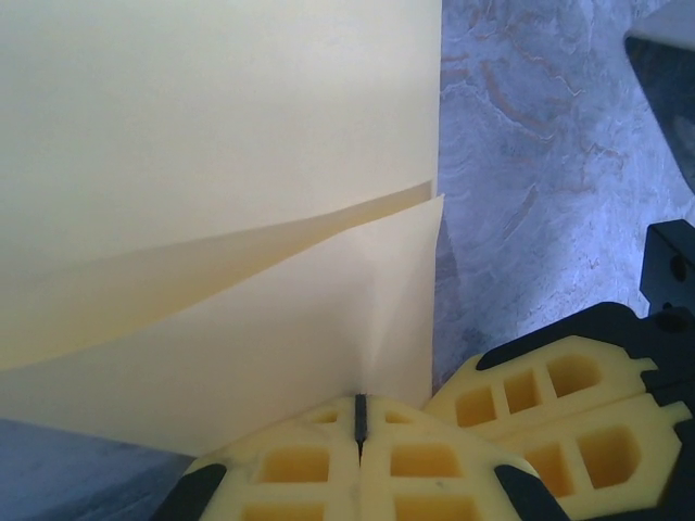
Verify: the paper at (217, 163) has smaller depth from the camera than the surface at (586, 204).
Yep.
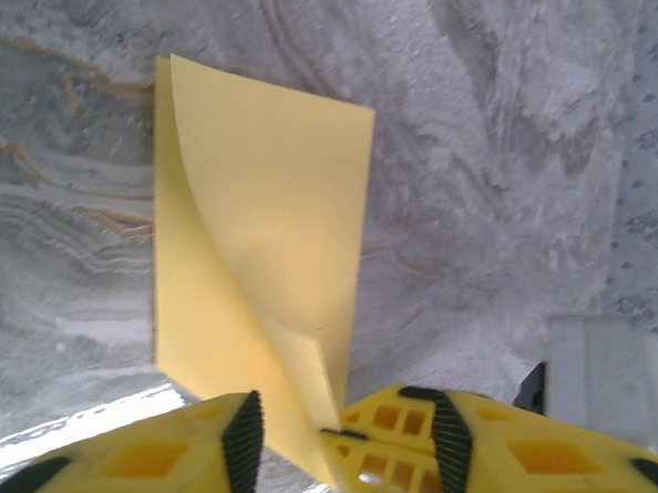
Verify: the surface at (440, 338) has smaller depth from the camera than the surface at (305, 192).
Nope.
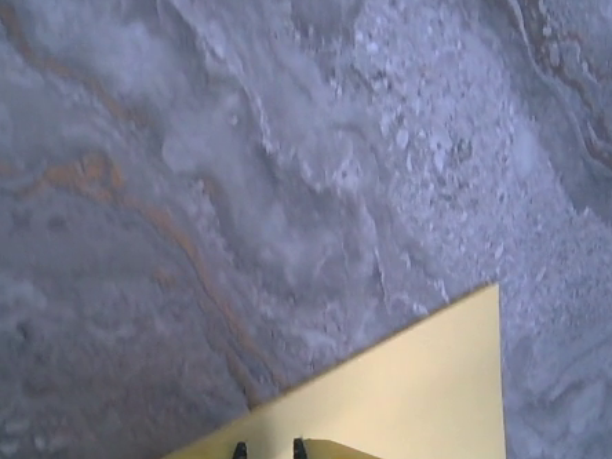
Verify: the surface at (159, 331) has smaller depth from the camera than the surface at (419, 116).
Yep.
